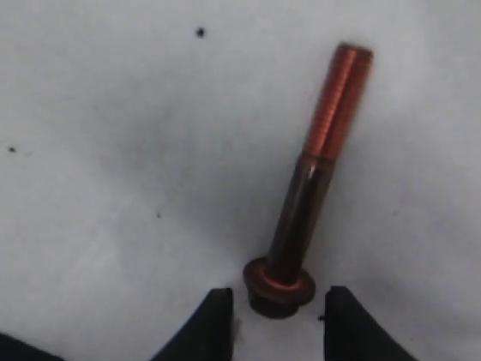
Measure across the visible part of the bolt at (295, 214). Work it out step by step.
Physical size: about 7.6 cm
Opposite edges: (270, 317), (337, 47)
Size in the image = sqrt((337 - 270)^2 + (317 - 47)^2) = 278 px
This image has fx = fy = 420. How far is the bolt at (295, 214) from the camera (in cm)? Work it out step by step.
Distance = focal length * physical size / size in the image = 420 * 7.6 / 278 = 11.5 cm
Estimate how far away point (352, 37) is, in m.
0.100
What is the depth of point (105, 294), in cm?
13.1
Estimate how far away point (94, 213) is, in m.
0.117
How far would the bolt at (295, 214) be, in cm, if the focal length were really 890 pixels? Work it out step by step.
Distance = focal length * physical size / size in the image = 890 * 7.6 / 278 = 24.3 cm
